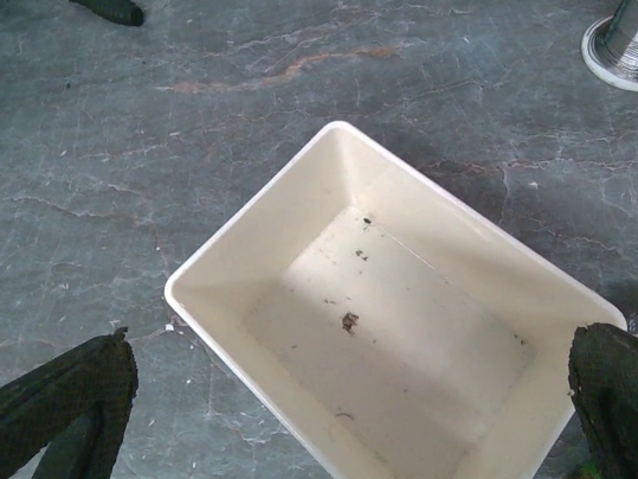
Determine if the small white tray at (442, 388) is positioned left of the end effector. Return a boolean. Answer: false
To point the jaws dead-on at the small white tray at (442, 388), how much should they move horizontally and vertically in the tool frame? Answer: The alignment correction needed for the small white tray at (442, 388) in the gripper's frame is 4.9 cm to the right and 11.0 cm down.
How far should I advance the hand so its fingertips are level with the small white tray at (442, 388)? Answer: Along the tool axis, the small white tray at (442, 388) sits beyond the tool tip by 8.6 cm.
